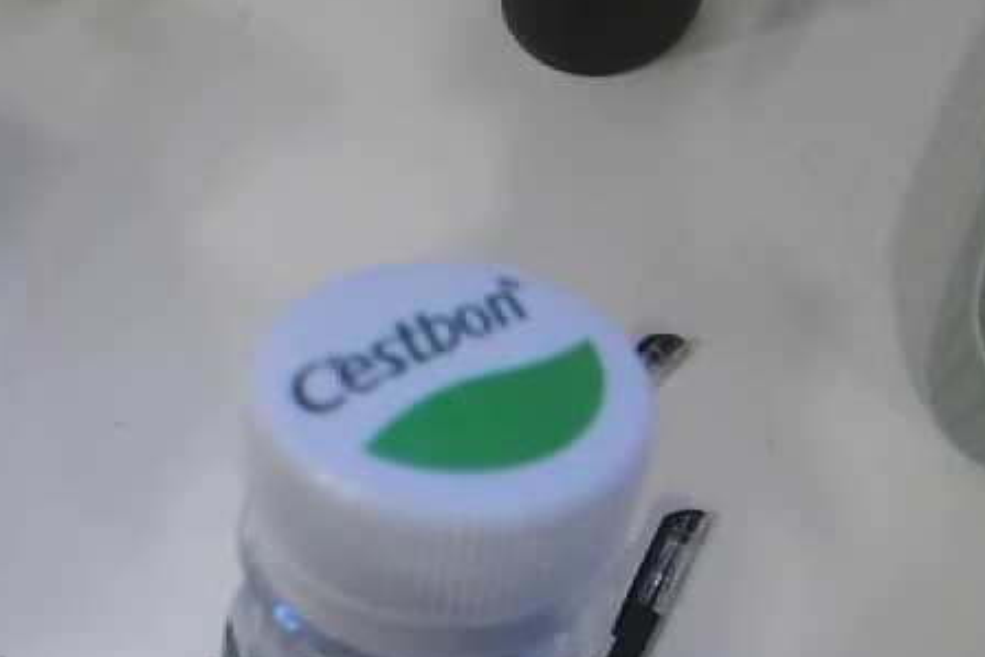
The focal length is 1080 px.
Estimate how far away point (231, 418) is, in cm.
42.0
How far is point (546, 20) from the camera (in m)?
0.400
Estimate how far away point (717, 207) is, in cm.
40.3
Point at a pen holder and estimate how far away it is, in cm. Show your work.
Position in the image: (601, 23)
Edge pixels: (508, 30), (689, 30)
Span in pixels = 689 - 508 = 181 px
Physical span ≈ 6.9 cm
Distance = focal length · physical span / span in pixels = 1080 · 6.9 / 181 = 41.2 cm
